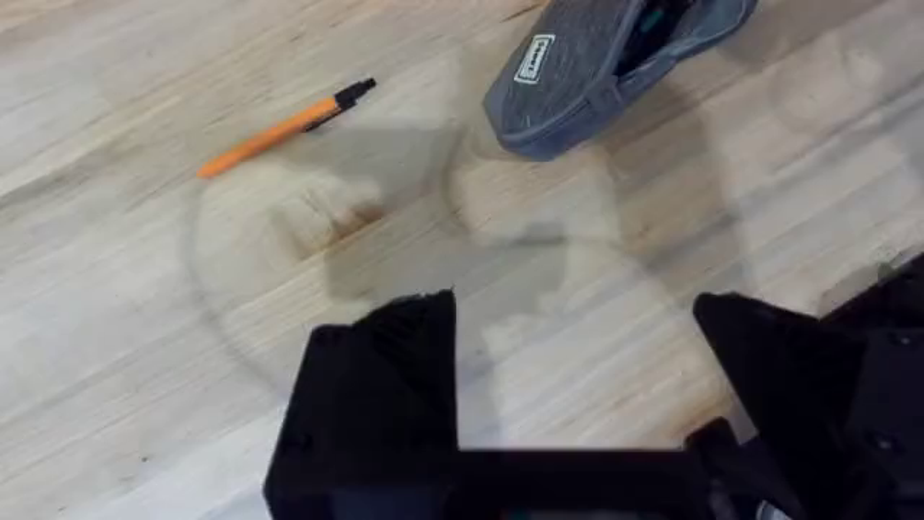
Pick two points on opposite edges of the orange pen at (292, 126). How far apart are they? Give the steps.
True size ≈ 14.6 cm
Endpoints: (200, 175), (374, 84)
Size in pixels = sqrt((374 - 200)^2 + (175 - 84)^2) = 196 px
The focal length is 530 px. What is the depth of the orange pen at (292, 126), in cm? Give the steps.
Distance from the camera = focal length * true size / size in pixels = 530 * 14.6 / 196 = 39.5 cm
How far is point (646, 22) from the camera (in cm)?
41.2
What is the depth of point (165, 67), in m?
0.376
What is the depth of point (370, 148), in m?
0.411
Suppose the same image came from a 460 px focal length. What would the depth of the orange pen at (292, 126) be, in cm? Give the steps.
Distance from the camera = focal length * true size / size in pixels = 460 * 14.6 / 196 = 34.3 cm
